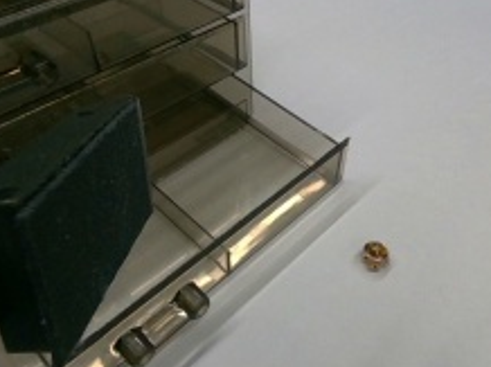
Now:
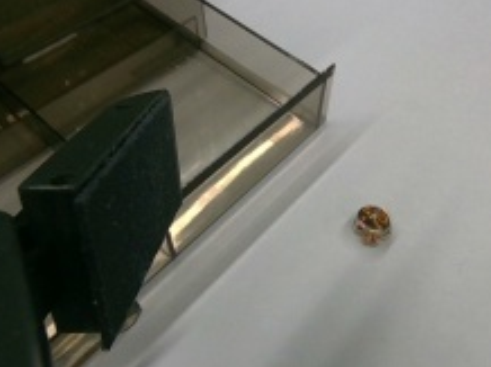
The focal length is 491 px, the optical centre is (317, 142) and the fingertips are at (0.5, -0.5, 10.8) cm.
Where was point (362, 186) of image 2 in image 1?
[368, 228]
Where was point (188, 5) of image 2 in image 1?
[241, 91]
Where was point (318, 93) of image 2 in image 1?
[337, 158]
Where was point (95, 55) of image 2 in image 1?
[169, 126]
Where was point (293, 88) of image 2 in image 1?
[318, 154]
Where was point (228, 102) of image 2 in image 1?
[267, 164]
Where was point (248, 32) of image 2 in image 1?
[285, 111]
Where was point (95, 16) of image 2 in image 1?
[175, 101]
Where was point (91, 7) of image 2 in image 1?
[177, 94]
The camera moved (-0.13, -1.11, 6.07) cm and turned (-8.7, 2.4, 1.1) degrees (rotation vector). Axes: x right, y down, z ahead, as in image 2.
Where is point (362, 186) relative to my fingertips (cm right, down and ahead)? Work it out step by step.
In image 1: (368, 228)
Lens distortion: small
Corrected for the turn = (368, 228) rotated by (8.7, -2.4, -1.1) degrees = (348, 152)
Shift in y = 152 − 186 = -34 px
Pixels from centre = 152 − 142 = 10 px
Depth = (focal length × move down − pixels from centre × move ahead) ÷ shift = (491 × (-1.11) − 10 × 6.07) ÷ (-34) = (-545.01 − 60.7) ÷ (-34) = -605.71 ÷ (-34) = 17.8 cm
Right of the camera = (x − centre x) × depth ÷ focal length = (362 − 317) × 17.8 ÷ 491 = 1.6 cm
Down from the camera = (y − centre y) × depth ÷ focal length = (186 − 142) × 17.8 ÷ 491 = 1.6 cm
From the fingertips = (right, down, depth) − fingertips = (1.6, 1.6, 17.8) − (0.5, -0.5, 10.8) = (1.1, 2.1, 7.0) cm
If I closed now, would that point be between the fingertips? no
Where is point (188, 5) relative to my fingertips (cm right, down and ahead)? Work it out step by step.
In image 1: (241, 91)
Lens distortion: small
Corrected for the turn = (241, 91) rotated by (8.7, -2.4, -1.1) degrees = (216, 15)
Shift in x = 216 − 188 = 28 px
Pixels from centre = 216 − 317 = -101 px
Depth = (focal length × move right − pixels from centre × move ahead) ÷ shift = (491 × (-0.13) − (-101) × 6.07) ÷ 28 = (-63.83 − (-613.07)) ÷ 28 = 549.24 ÷ 28 = 19.6 cm
Right of the camera = (x − centre x) × depth ÷ focal length = (188 − 317) × 19.6 ÷ 491 = -5.1 cm
Down from the camera = (y − centre y) × depth ÷ focal length = (5 − 142) × 19.6 ÷ 491 = -5.5 cm
From the fingertips = (right, down, depth) − fingertips = (-5.1, -5.5, 19.6) − (0.5, -0.5, 10.8) = (-5.6, -5.0, 8.8) cm
If I closed now, would that point be between the fingertips? no
